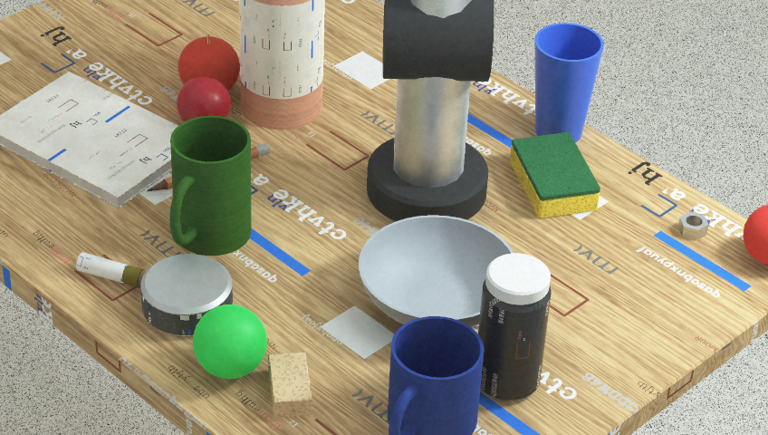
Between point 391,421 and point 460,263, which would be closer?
point 391,421

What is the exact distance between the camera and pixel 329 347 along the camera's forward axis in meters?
1.765

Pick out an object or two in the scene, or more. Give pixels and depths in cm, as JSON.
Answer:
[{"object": "nut", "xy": [693, 226], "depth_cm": 190.2}, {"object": "box", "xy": [290, 384], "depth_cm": 169.6}]

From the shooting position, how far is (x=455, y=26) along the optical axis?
5.836 ft

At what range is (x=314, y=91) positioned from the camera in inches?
79.28

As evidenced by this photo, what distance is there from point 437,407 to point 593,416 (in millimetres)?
160

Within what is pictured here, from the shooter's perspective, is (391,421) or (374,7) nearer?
(391,421)

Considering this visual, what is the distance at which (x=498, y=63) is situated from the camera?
10.789 ft

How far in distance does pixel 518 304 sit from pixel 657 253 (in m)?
0.293

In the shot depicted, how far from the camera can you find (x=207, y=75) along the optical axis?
2.023 metres

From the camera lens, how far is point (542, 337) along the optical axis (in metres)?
1.683

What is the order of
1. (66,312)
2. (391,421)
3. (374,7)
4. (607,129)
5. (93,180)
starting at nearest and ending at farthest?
(391,421)
(66,312)
(93,180)
(374,7)
(607,129)

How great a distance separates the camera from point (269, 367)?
5.640 ft

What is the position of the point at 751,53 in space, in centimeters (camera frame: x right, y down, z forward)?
(64.3, -28.8, 334.4)

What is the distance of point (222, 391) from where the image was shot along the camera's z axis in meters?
1.715

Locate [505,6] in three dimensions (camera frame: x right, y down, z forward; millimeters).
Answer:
(219, -378, 3430)

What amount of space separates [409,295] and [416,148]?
0.152 meters

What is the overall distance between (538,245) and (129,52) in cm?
53.8
